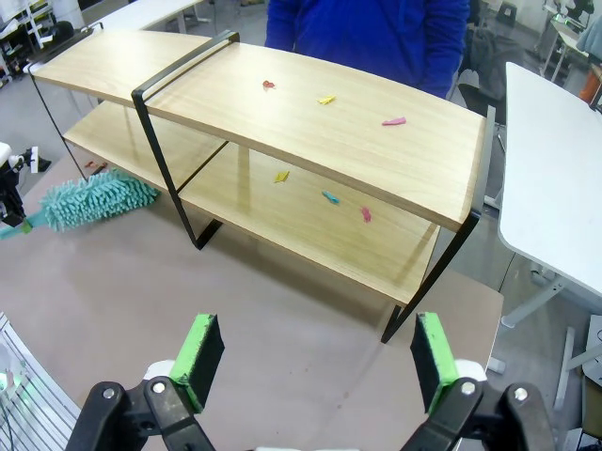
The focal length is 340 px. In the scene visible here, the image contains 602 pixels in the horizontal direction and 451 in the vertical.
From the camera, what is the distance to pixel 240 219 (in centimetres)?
49.8

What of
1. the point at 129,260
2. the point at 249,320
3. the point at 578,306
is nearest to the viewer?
the point at 249,320

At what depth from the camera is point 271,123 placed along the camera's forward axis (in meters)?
0.351

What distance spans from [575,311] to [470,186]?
1.728 meters

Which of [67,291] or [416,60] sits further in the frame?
[416,60]

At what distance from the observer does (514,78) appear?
1.138m

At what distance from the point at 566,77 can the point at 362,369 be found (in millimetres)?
3766

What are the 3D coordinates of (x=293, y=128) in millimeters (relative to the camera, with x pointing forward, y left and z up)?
(346, 9, 109)

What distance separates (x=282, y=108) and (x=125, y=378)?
1.674 ft

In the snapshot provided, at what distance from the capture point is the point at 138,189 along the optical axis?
684 mm

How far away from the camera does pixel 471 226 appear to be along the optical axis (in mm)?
276

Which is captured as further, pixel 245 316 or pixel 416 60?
pixel 416 60

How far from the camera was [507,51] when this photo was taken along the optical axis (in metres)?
1.622

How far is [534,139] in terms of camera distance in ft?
2.932

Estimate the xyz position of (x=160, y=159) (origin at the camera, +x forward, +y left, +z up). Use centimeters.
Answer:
(45.8, 20.5, 10.6)

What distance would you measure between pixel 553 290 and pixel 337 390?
0.737 metres

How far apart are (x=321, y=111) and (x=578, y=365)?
1.627m

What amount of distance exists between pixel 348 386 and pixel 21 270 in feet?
2.543

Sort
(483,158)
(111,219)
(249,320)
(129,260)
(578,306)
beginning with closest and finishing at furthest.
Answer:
(483,158) → (249,320) → (129,260) → (111,219) → (578,306)

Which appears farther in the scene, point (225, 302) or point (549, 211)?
point (549, 211)

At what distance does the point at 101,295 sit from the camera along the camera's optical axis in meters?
0.591

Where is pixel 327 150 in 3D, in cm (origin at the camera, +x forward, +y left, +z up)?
(32.6, -2.6, 8.0)

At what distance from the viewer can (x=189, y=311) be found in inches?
22.88
